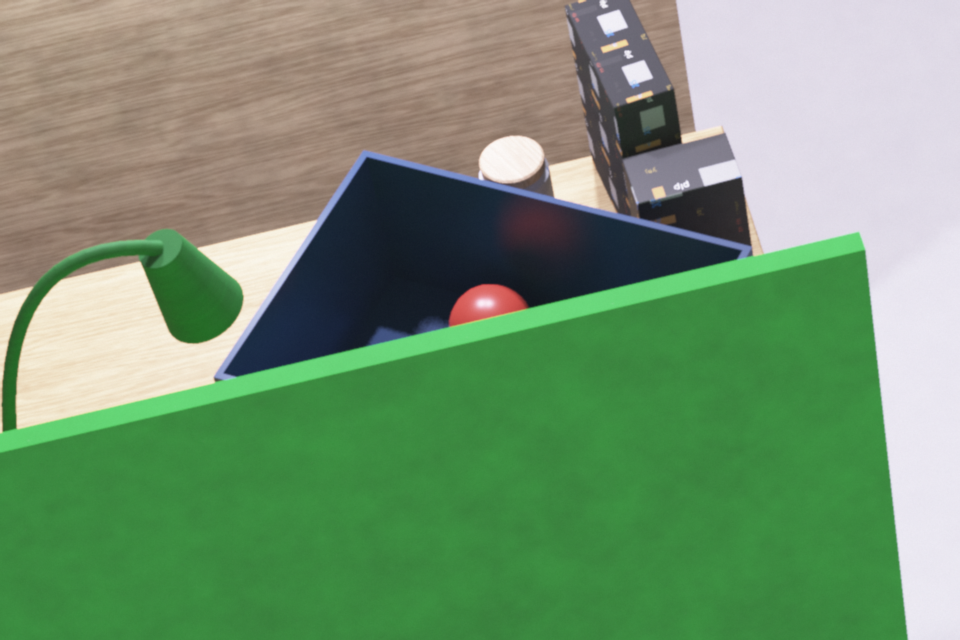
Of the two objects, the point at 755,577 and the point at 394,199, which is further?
the point at 394,199

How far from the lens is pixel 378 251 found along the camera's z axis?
12.427ft

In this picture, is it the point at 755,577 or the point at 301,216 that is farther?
the point at 301,216

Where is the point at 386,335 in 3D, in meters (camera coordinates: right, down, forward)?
(-0.090, 0.015, 3.785)

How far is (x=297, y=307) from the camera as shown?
365.8 cm

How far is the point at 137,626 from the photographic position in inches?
126.19

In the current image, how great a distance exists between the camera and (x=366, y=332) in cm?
379.2

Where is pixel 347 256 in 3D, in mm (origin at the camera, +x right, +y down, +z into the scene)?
(-125, -60, 3729)

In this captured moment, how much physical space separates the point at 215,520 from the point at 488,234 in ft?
2.20

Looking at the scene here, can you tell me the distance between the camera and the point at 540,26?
4230 mm

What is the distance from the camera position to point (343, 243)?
12.186ft

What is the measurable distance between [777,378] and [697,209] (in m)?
0.54

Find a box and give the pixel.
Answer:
(620, 90)

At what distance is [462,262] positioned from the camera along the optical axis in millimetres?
3769

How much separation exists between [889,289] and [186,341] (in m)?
1.61

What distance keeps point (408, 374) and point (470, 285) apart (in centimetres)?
74.6

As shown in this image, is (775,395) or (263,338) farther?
(263,338)

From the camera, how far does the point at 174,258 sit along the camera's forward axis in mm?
3278
